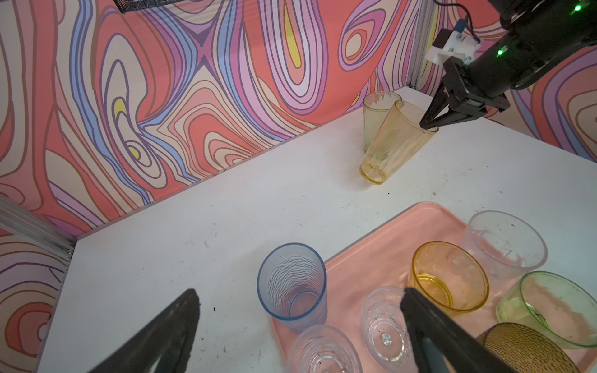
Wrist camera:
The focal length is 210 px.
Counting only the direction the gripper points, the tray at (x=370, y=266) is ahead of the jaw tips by 21 cm.
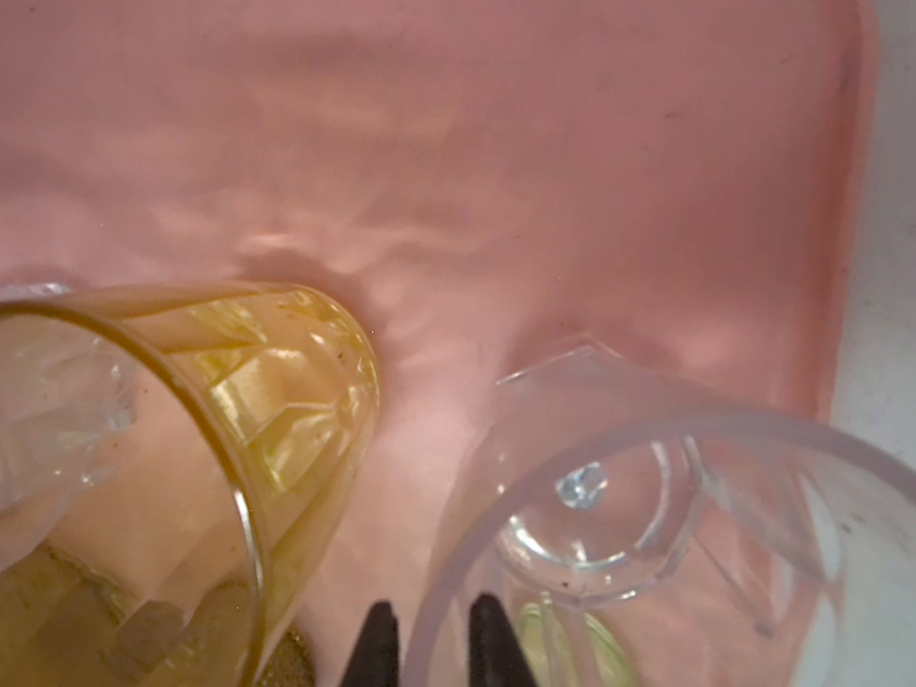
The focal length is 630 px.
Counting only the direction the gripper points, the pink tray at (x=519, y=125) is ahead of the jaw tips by 11 cm.
